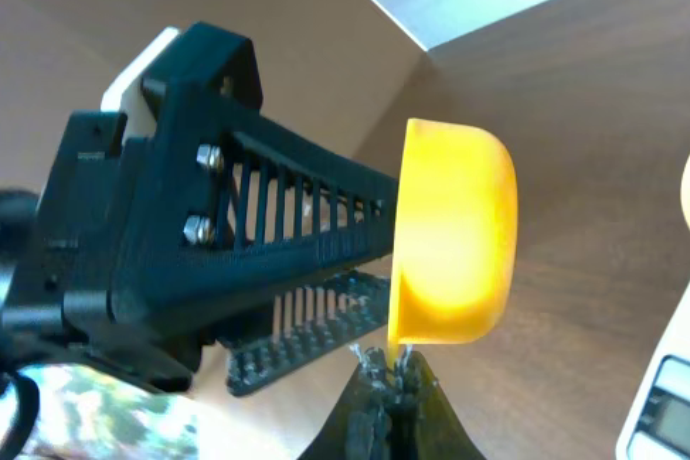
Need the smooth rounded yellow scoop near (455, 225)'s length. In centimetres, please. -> about 4.9cm
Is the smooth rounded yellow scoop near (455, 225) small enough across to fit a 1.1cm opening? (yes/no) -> no
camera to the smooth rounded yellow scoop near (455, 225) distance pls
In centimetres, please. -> about 9.7cm
